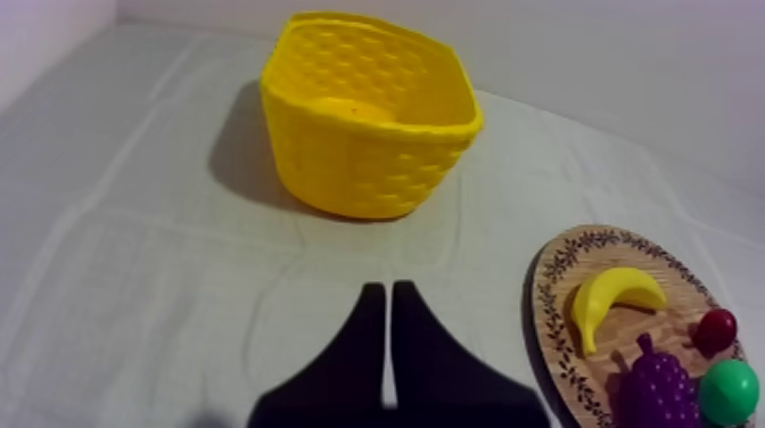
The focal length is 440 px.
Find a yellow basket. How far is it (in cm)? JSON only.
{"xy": [370, 106], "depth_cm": 54.0}
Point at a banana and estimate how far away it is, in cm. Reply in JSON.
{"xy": [625, 286], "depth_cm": 38.9}
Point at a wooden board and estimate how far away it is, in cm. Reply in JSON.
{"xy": [591, 248], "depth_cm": 45.4}
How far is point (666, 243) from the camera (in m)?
0.53
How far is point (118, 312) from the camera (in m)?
0.28
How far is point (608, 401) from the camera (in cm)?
31.4
